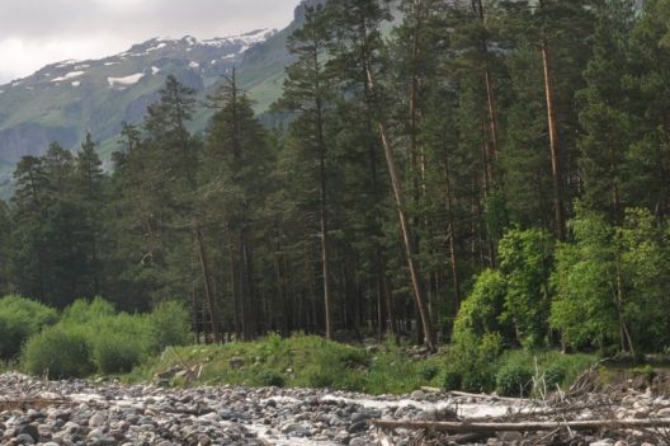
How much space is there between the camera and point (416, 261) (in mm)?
50470

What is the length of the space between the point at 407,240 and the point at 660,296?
9203 millimetres

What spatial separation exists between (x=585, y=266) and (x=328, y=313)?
14297mm

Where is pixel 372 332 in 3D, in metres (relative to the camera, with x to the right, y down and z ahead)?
(2.04, 6.27, 67.65)

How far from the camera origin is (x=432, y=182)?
52840 mm

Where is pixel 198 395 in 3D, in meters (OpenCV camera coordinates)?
(-4.27, 5.41, 36.05)

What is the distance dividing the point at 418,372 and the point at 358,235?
19.4m

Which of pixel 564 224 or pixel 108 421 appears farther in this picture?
pixel 564 224

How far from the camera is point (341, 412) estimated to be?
96.2 ft

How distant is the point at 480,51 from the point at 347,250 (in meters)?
17.8

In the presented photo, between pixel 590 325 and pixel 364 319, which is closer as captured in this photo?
pixel 590 325

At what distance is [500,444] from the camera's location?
72.2 ft

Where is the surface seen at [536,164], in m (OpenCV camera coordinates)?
(7.79, -2.31, 47.42)

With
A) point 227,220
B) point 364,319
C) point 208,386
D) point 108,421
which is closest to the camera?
point 108,421

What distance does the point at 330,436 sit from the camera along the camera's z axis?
25307 millimetres

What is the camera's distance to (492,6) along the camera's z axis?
47504 millimetres

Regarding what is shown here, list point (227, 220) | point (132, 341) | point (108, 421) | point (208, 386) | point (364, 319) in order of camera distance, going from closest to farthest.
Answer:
1. point (108, 421)
2. point (208, 386)
3. point (132, 341)
4. point (227, 220)
5. point (364, 319)

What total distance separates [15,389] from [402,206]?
17.2 m

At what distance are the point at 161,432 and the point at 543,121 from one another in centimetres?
2806

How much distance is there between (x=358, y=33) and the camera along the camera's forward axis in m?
45.5

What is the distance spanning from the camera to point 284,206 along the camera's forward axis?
5717cm

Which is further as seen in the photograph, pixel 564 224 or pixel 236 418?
pixel 564 224

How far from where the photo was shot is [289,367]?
40613mm
